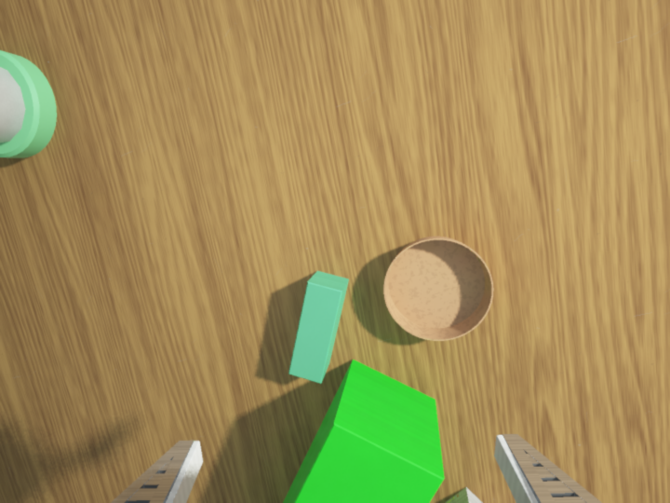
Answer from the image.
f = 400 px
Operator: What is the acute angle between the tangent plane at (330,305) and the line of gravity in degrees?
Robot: 90
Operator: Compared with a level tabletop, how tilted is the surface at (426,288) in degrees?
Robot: 0
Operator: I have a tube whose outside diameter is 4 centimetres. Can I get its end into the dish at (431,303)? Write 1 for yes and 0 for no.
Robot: 1
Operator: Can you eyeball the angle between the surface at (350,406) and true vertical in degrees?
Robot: 0
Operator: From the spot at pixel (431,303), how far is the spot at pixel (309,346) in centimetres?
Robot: 10
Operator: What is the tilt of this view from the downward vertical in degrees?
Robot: 15
